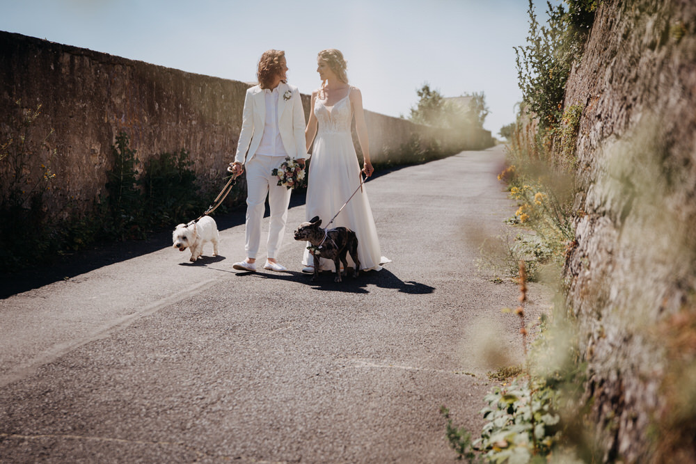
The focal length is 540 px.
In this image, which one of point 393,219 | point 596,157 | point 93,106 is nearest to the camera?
point 596,157

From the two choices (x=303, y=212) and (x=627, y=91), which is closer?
(x=627, y=91)

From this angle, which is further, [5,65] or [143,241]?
[143,241]

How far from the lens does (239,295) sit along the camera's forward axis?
194 inches

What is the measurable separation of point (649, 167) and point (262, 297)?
3667 millimetres

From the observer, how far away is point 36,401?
286cm

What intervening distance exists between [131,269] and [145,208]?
2638mm

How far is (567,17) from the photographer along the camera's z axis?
6633 mm

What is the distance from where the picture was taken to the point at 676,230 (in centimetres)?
153

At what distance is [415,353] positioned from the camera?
11.8 ft

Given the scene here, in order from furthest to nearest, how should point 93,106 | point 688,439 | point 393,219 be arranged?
1. point 393,219
2. point 93,106
3. point 688,439

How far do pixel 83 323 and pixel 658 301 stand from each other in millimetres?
3890

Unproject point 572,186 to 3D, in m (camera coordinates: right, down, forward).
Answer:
(1.63, -0.33, 3.90)

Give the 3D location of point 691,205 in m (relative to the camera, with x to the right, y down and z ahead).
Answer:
(0.96, -0.07, 1.50)

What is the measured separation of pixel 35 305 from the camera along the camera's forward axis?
4.55 m

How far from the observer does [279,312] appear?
14.5 feet

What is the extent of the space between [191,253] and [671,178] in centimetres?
567

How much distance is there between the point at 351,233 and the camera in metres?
5.66

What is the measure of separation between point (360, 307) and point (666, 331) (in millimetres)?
3288

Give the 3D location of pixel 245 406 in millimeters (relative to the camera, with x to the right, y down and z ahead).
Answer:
(-543, 924, 2846)

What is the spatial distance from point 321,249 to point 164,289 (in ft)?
5.10

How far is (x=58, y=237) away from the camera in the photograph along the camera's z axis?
669cm

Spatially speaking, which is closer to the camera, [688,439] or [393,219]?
[688,439]
